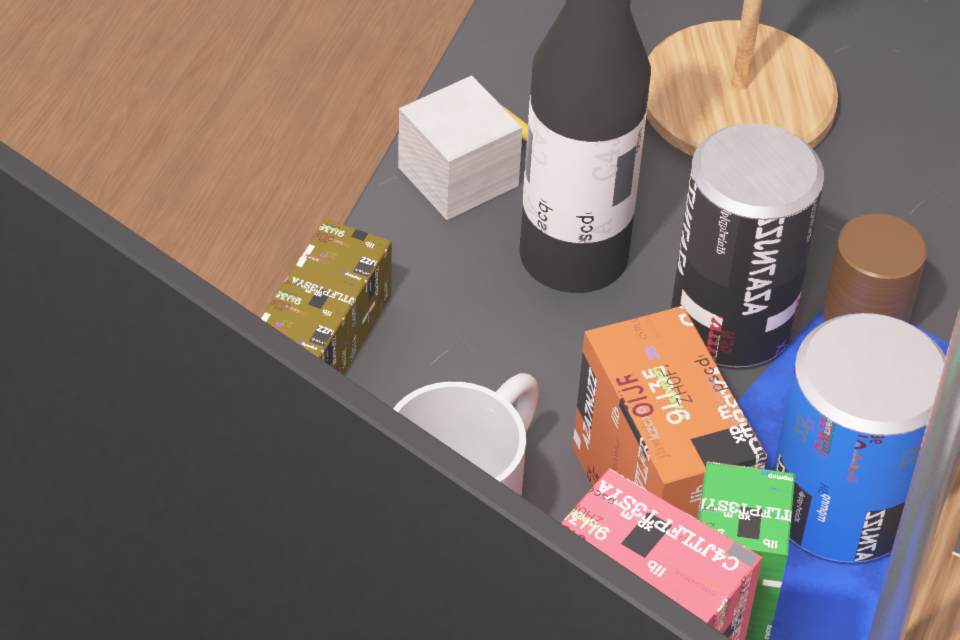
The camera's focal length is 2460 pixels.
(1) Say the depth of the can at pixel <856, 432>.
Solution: Roughly 44.7in.
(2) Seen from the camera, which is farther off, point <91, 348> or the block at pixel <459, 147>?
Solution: The block at pixel <459, 147>.
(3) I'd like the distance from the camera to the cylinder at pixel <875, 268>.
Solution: Roughly 49.7in.
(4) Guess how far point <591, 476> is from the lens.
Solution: Roughly 48.7in.
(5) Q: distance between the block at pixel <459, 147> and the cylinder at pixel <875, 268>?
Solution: Roughly 9.2in.
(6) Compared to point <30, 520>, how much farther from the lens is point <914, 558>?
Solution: Roughly 8.4in.
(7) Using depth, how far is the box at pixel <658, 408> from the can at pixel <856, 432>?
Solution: Roughly 3.7in.
